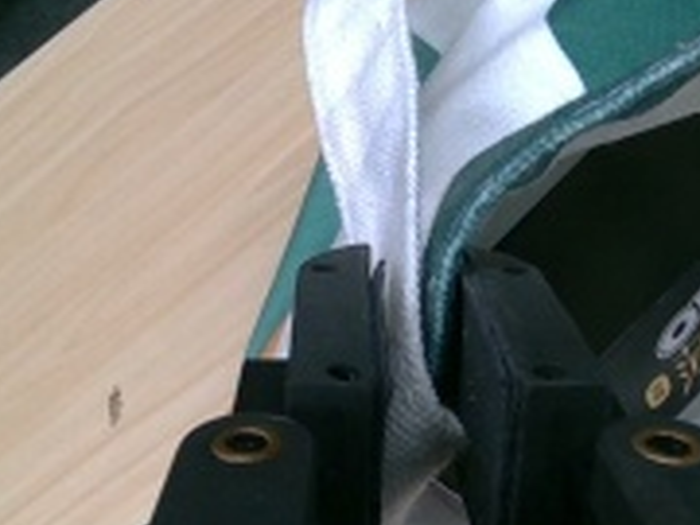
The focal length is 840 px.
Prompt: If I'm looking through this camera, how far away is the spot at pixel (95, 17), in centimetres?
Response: The distance between the lens and the spot at pixel (95, 17) is 44.4 cm.

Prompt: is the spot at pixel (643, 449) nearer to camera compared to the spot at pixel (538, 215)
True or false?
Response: True

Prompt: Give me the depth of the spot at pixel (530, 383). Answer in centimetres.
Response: From the lens, the spot at pixel (530, 383) is about 7.9 cm away.

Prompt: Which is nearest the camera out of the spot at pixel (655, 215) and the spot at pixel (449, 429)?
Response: In the comparison between the spot at pixel (655, 215) and the spot at pixel (449, 429), the closer to the camera is the spot at pixel (449, 429).

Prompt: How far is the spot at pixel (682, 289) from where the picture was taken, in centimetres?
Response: The depth of the spot at pixel (682, 289) is 20.0 cm.

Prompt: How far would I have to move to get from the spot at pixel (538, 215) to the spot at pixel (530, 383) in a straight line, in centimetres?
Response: As the crow flies, the spot at pixel (538, 215) to the spot at pixel (530, 383) is 14.7 cm.

